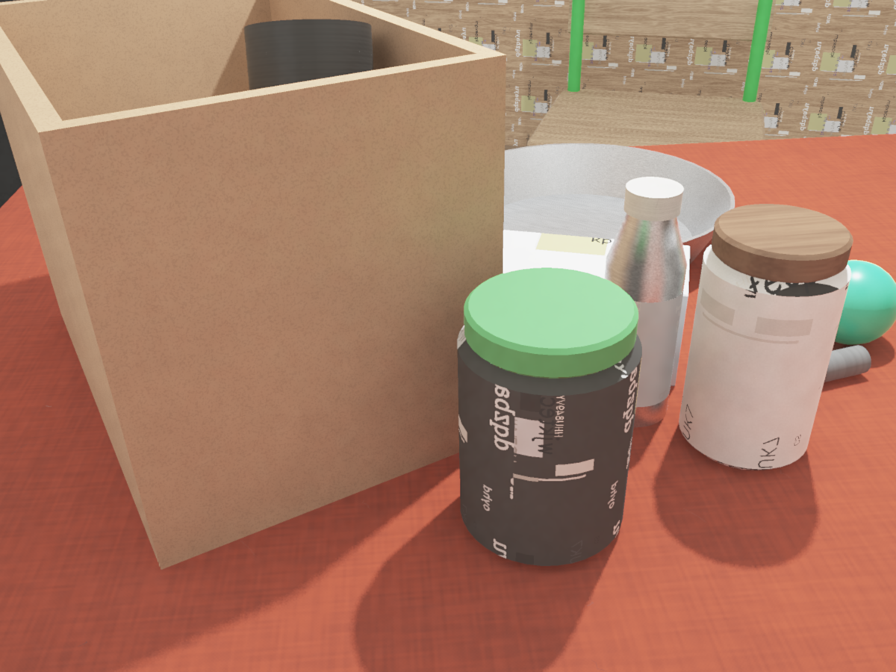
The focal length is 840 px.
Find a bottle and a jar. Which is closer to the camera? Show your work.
Bottle: pixel (652, 284), depth ≈ 45.3 cm
Jar: pixel (546, 413), depth ≈ 35.7 cm
Compare the depths: 35.7 < 45.3
Closer to the camera: jar
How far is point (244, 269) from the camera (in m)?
0.366
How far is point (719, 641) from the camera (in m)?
0.372
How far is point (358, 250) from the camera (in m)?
0.391
